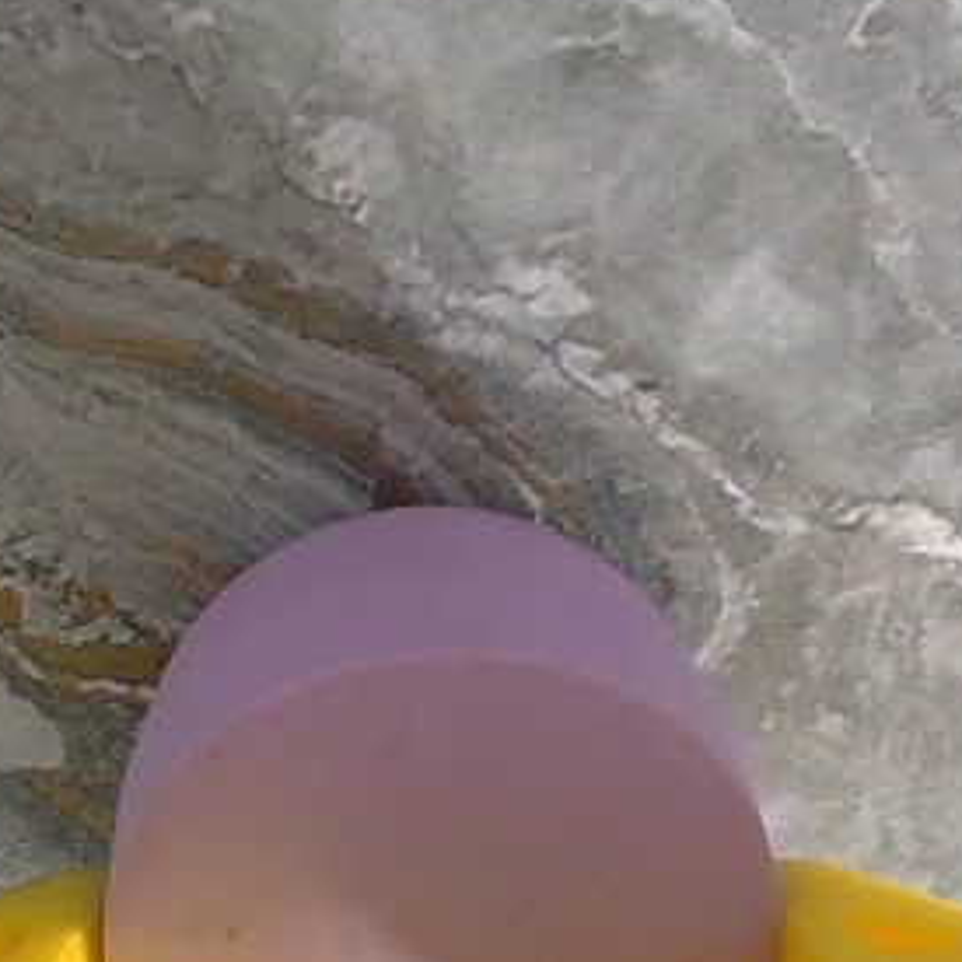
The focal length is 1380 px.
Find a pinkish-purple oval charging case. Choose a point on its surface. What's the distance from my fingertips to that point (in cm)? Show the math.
Where the fingertips would meet: pixel (431, 941), depth ≈ 9.3 cm
Pinkish-purple oval charging case: pixel (446, 876), depth ≈ 8.0 cm
Forward = object depth - fingertip depth = 8.0 - 9.3 = -1.3 cm
Right of the fingertips ≈ 0.1 cm
Down from the fingertips ≈ -0.9 cm
Total distance = √(forward² + right² + down²) = √((-1.3)² + 0.1² + (-0.9)²) = 1.6 cm
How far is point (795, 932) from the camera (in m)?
0.079
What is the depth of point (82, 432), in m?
0.095
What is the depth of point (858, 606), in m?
0.102
